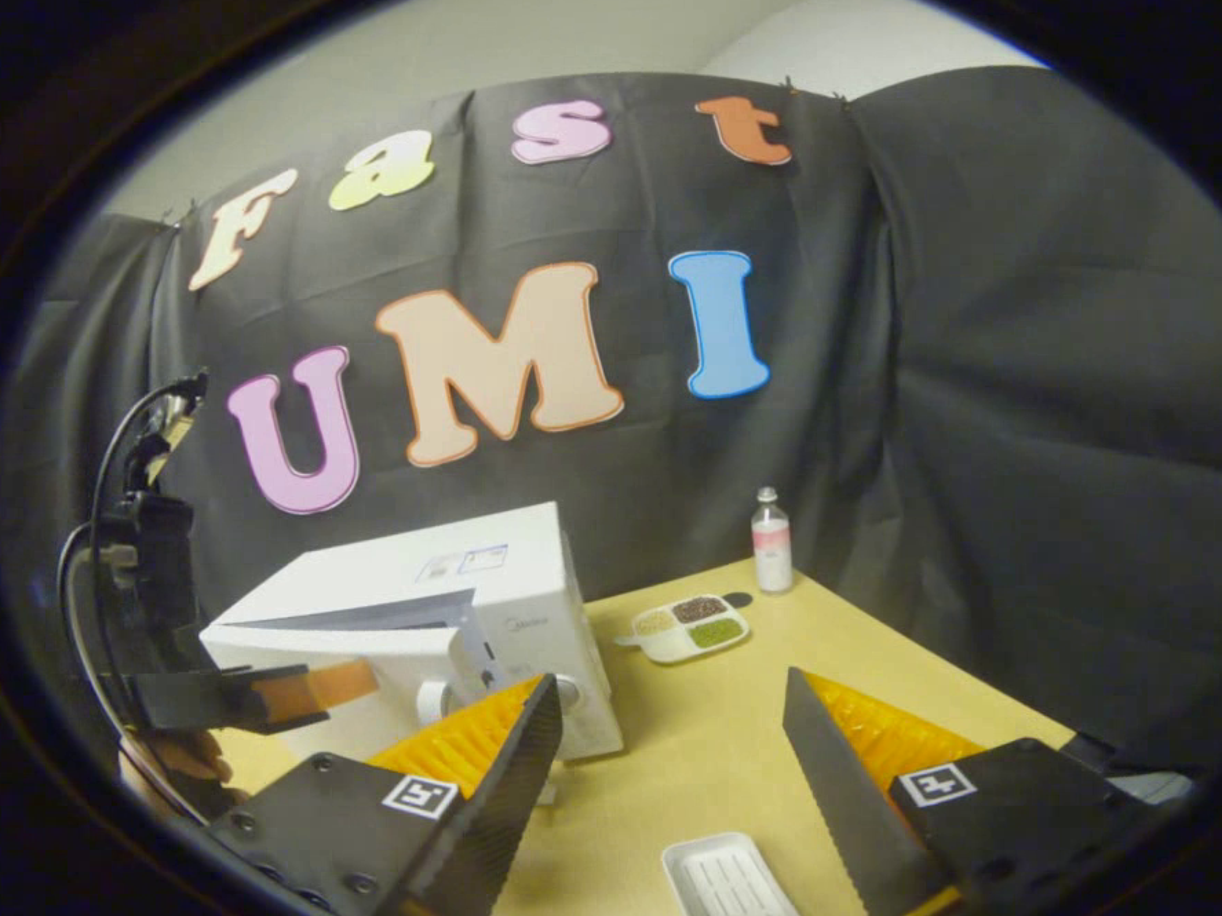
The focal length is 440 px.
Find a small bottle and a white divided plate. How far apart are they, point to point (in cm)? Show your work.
Small bottle: at (770, 542), depth ≈ 67.6 cm
White divided plate: at (690, 627), depth ≈ 64.8 cm
Offset across the image ≈ 19.4 cm
Depth offset = 67.6 − 64.8 = 2.8 cm
Total distance = √(offset across the image² + depth offset²) = √(19.4² + 2.8²) = 19.6 cm
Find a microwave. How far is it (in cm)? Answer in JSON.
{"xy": [429, 583], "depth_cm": 36.4}
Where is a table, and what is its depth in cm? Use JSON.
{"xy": [690, 776], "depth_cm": 36.7}
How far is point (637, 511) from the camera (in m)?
0.767
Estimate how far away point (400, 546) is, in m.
0.499
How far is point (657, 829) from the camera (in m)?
0.297
